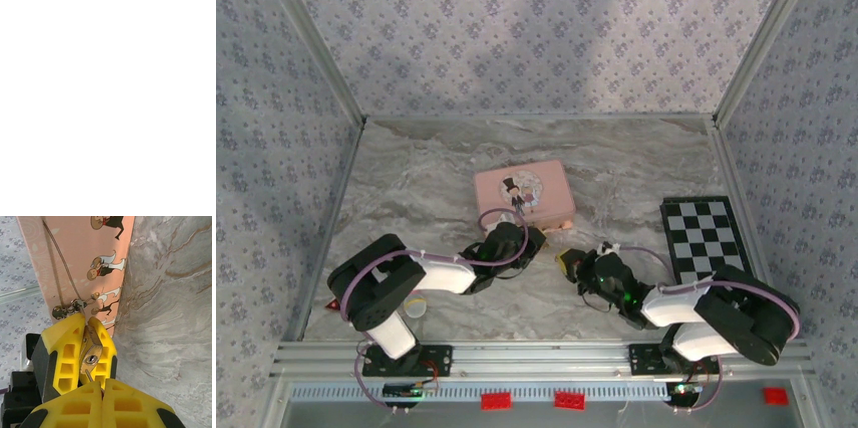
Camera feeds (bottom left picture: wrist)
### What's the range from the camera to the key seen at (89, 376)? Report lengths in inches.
That's 5.4 in.

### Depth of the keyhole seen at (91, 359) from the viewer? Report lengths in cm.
Its depth is about 13.1 cm.

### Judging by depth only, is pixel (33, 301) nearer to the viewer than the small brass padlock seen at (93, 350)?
Nope

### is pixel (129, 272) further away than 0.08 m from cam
Yep

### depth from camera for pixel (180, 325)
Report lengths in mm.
The camera is 130 mm from pixel (180, 325).

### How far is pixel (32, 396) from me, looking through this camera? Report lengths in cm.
Close to 15.0 cm.

